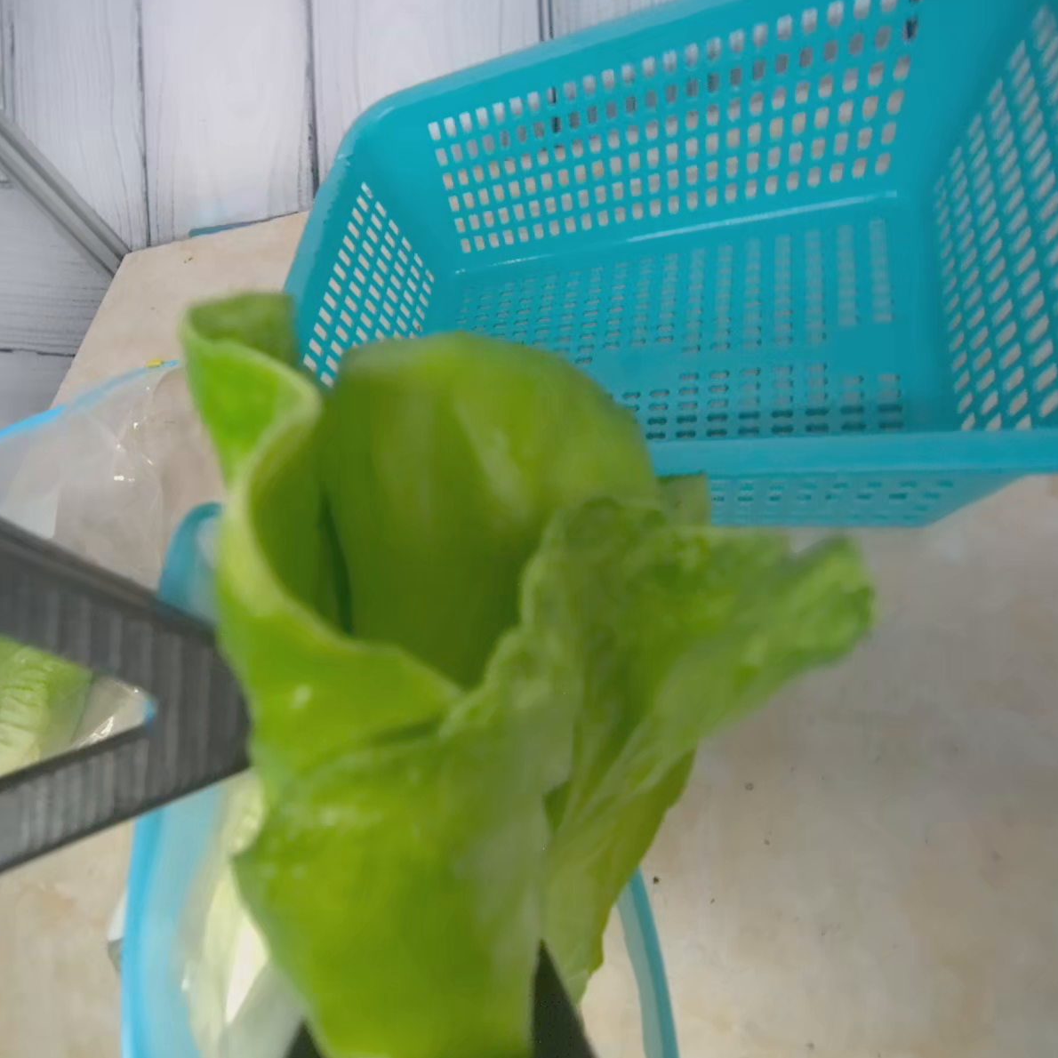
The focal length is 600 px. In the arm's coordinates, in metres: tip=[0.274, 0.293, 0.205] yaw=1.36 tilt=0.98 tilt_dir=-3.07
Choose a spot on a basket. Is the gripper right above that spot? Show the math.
Basket: pixel (861, 225)
Where the gripper would land: (619, 892)
Error right in the picture ≈ 0.166 m
Error up in the picture ≈ 0.309 m
Picture right, in the arm's axes = (cos(yaw), sin(yaw)) = (cos(1.36), sin(1.36)) = (0.209, 0.978)
Picture up, in the arm's axes = (-sin(yaw), cos(yaw)) = (-0.978, 0.209)
Move = error right × picture right + error up × picture up = 0.166 × (0.209, 0.978) + 0.309 × (-0.978, 0.209) = (-0.268, 0.227) m
Target = tip + move = (0.274, 0.293) + (-0.268, 0.227) = (0.006, 0.520) m
Distance to move = √((-0.268)² + 0.227²) = 0.351 m
Lined up (within 0.02 m)? 0.351 ≥ 0.02, so no
